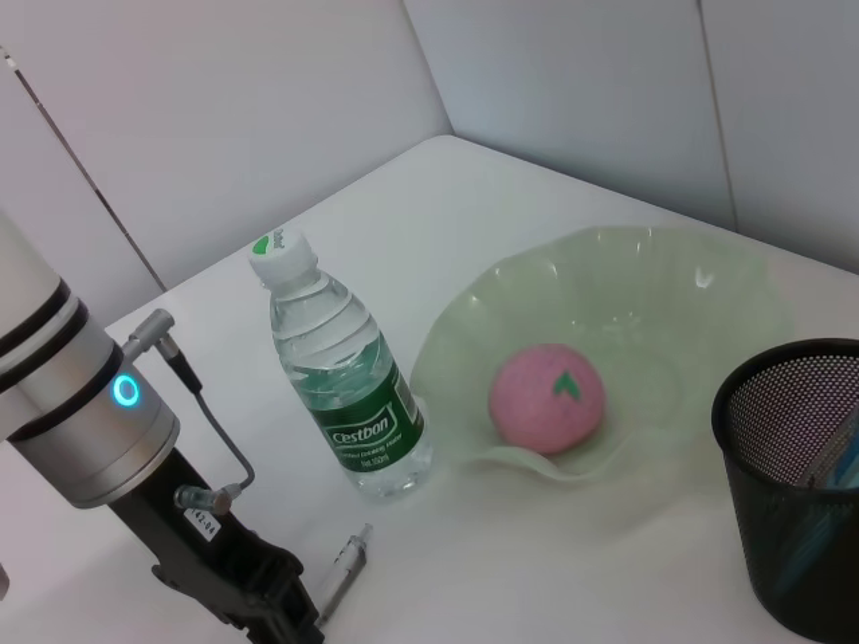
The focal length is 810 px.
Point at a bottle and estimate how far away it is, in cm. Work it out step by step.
Position in the image: (342, 380)
Opposite edges: (294, 387), (384, 336)
Size in the image = sqrt((384 - 294)**2 + (387 - 336)**2) = 103 px
Physical size ~ 5.8 cm
Depth = focal length * physical size / size in the image = 810 * 5.8 / 103 = 45.6 cm
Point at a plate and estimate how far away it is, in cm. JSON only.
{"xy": [644, 315], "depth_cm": 54.1}
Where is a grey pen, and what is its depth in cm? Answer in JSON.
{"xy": [342, 570], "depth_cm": 46.1}
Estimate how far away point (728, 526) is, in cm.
41.0
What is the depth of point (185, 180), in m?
0.851
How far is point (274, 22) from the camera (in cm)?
82.9
